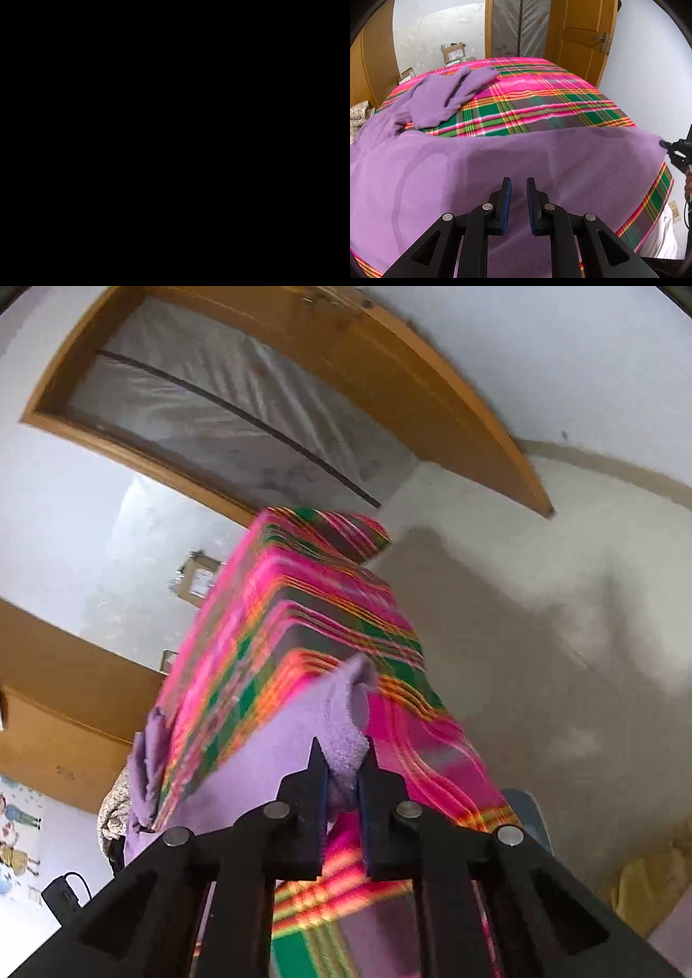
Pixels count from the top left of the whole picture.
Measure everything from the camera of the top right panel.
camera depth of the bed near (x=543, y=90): 0.294 metres
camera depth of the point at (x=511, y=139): 0.172 metres
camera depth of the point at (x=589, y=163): 0.158 metres
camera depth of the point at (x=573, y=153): 0.166 metres
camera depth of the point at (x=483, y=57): 1.050 metres
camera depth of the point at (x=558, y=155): 0.162 metres
